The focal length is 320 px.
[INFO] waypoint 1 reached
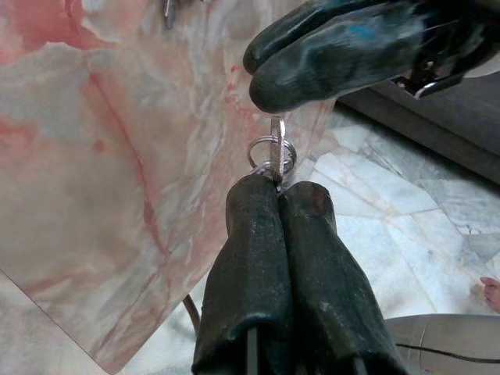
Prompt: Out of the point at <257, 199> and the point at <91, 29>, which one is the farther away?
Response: The point at <91, 29>.

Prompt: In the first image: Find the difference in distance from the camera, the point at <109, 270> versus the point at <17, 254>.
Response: Roughly 0.114 meters.

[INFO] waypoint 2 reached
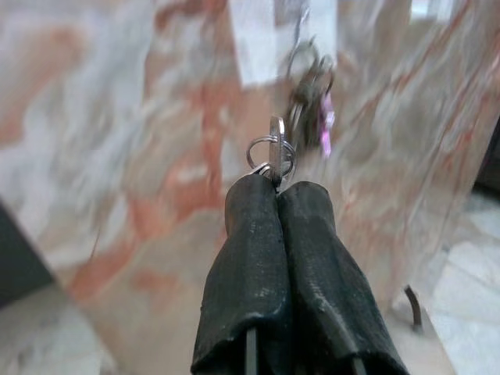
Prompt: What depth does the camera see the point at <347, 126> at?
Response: The depth is 0.323 meters.

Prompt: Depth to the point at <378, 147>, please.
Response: The camera is 0.386 meters from the point at <378, 147>.

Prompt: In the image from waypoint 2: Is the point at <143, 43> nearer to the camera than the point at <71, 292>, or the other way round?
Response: That's the point at <143, 43>.

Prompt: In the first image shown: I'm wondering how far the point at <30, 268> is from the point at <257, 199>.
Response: Just about 0.250 meters.

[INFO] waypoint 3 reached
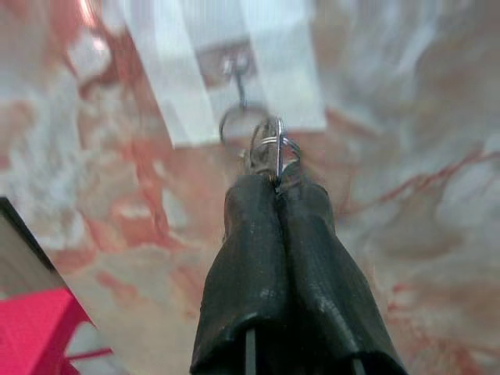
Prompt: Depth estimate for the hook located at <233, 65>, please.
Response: 0.192 meters from the camera.

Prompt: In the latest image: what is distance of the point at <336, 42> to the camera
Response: The depth is 0.181 meters.

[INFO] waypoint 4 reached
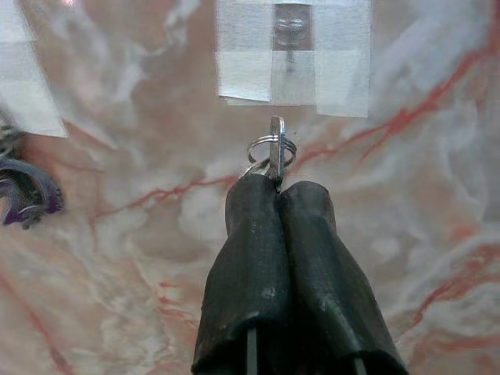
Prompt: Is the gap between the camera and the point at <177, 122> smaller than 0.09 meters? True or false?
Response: false

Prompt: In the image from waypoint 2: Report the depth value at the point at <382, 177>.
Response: It's roughly 0.430 meters from the lens.

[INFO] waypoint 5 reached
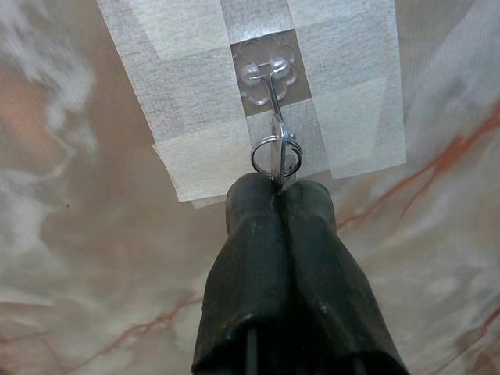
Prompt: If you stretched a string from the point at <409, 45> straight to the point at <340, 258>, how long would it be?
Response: Somewhere around 0.083 meters.

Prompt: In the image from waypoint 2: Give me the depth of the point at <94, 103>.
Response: 0.162 meters from the camera.

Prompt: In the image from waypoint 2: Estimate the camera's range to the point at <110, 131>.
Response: The camera is 0.173 meters from the point at <110, 131>.

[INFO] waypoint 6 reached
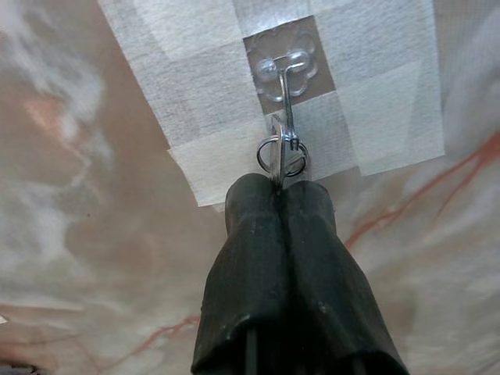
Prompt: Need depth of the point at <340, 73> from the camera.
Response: That's 0.097 meters.

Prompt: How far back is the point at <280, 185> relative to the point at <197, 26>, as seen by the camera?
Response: Depth difference is 0.025 meters.

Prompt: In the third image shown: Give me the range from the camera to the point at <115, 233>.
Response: The point at <115, 233> sits about 0.269 meters away.

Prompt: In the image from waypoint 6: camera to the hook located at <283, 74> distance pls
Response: That's 0.095 meters.

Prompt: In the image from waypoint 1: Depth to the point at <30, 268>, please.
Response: It's about 0.251 meters away.

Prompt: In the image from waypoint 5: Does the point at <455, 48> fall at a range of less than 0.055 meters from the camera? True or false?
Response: false

